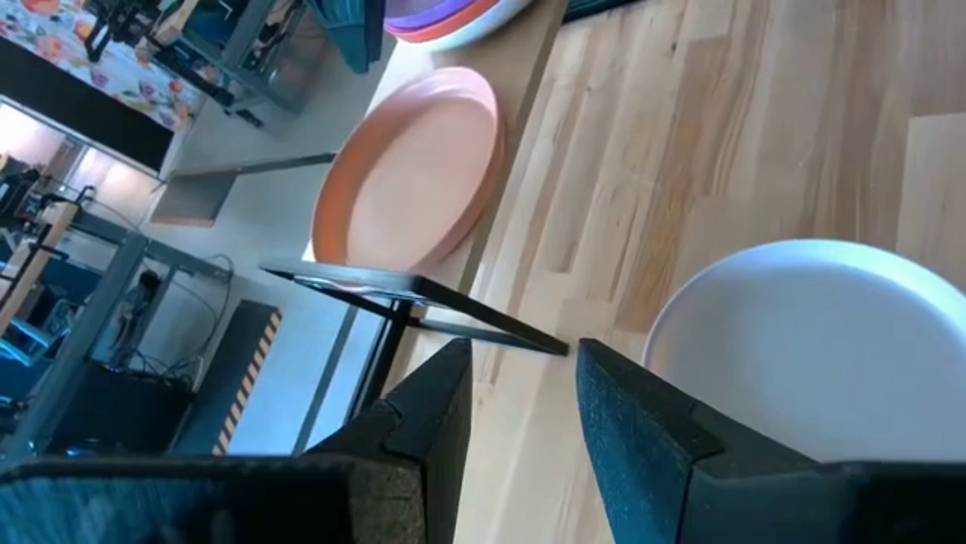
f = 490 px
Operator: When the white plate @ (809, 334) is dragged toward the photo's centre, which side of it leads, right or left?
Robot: left
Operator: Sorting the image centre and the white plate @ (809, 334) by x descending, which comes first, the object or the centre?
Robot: the object
